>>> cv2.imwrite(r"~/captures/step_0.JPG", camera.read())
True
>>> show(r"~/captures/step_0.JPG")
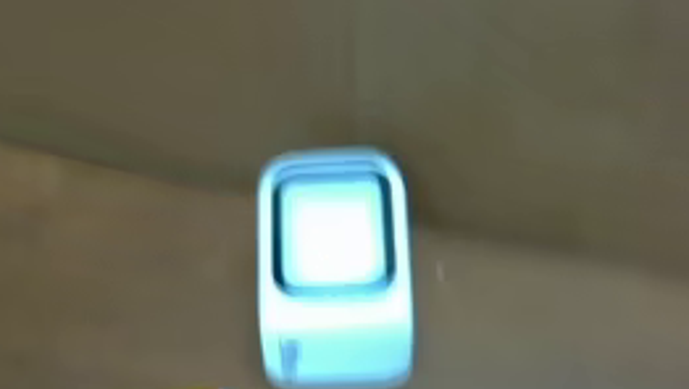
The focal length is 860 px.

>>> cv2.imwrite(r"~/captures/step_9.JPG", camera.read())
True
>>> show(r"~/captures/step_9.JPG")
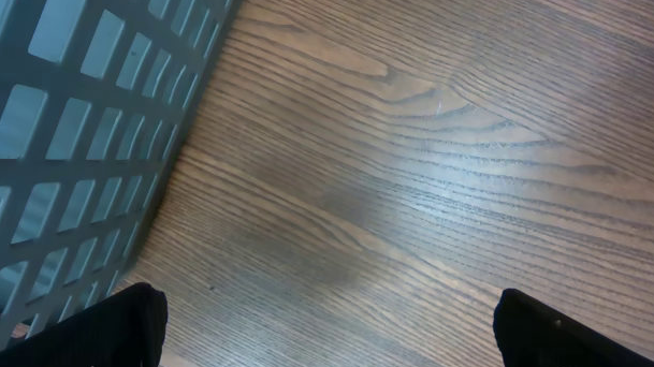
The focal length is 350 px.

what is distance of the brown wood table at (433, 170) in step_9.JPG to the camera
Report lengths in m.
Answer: Approximately 0.270 m.
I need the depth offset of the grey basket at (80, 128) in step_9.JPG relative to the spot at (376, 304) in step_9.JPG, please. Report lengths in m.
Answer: About -0.132 m.
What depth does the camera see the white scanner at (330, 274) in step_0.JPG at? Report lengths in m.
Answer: About 0.500 m.
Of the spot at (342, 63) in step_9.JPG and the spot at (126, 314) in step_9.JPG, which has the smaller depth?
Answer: I'd say the spot at (126, 314) in step_9.JPG.
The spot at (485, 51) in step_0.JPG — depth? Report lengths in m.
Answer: Looks like 0.486 m.
